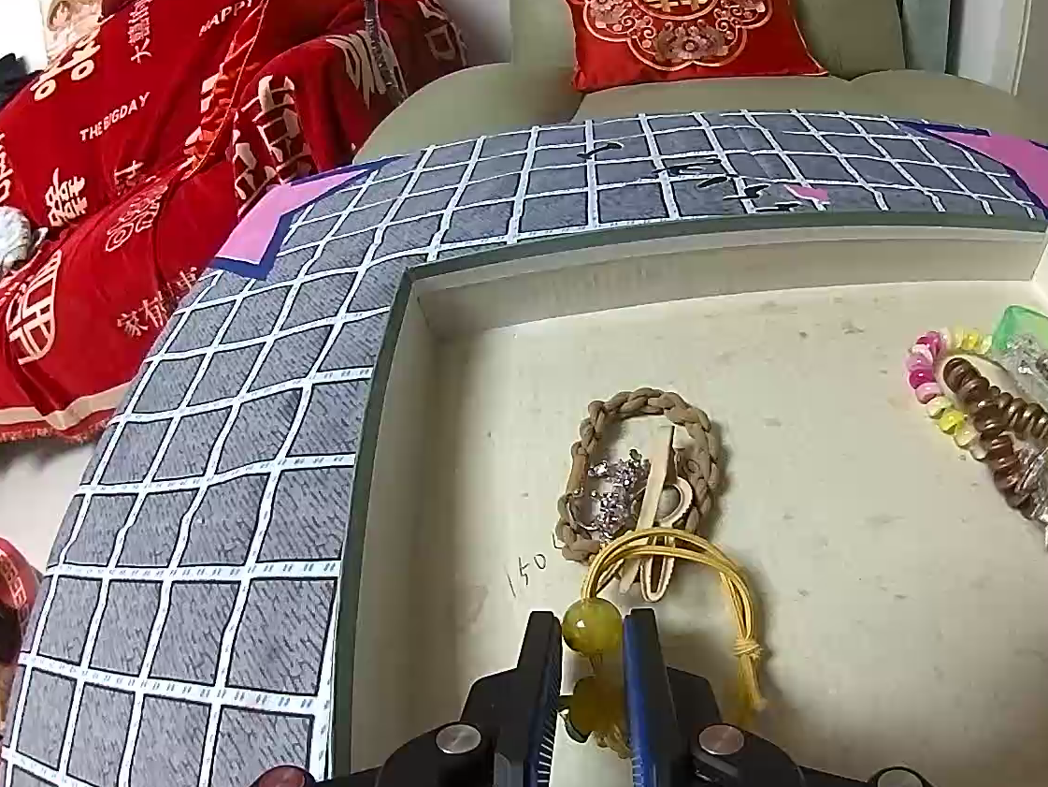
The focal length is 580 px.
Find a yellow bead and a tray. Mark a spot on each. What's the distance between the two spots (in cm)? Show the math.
Yellow bead: pixel (590, 623), depth: about 11.8 cm
Tray: pixel (917, 632), depth: about 12.8 cm
Difference across the image: about 8.4 cm
Depth difference = 12.8 - 11.8 = 1.0 cm
Total distance = sqrt(difference across the image^2 + depth difference^2) = sqrt(8.4^2 + 1.0^2) = 8.5 cm
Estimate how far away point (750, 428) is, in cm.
17.2
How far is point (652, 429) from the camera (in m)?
0.174
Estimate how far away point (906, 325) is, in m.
0.196
